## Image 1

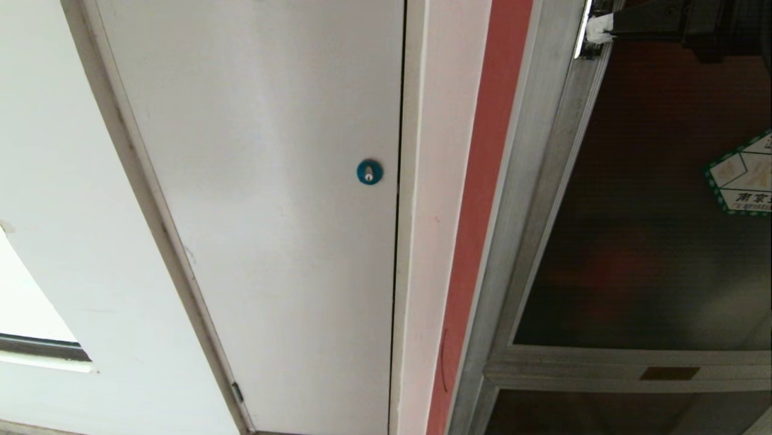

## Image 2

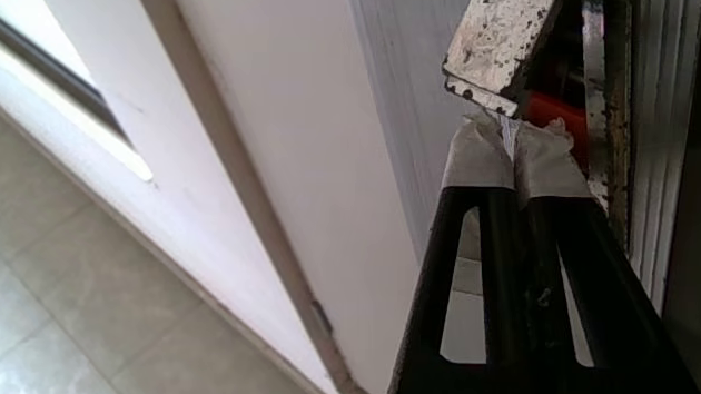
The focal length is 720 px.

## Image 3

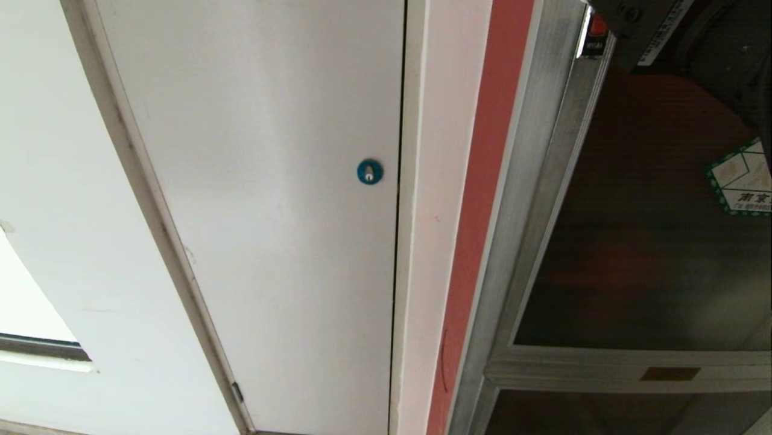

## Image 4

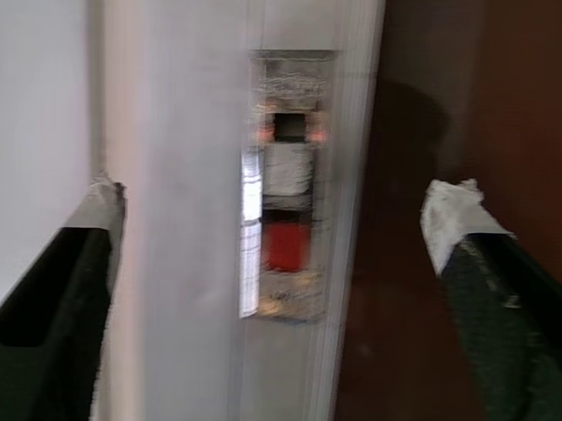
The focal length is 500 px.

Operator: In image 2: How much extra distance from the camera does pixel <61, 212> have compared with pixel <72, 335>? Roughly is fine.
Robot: 1 ft
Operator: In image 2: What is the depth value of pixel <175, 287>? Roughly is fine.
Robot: 6 ft
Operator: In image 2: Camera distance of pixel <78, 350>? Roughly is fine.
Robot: 6 ft
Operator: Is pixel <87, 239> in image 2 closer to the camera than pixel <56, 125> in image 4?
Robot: nope
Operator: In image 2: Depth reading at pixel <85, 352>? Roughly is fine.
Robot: 6 ft
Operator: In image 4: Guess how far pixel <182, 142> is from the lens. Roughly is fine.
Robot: 1 ft
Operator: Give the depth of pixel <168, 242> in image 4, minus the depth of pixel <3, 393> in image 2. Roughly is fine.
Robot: -5 ft
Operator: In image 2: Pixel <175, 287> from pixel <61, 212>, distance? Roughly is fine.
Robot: 2 ft
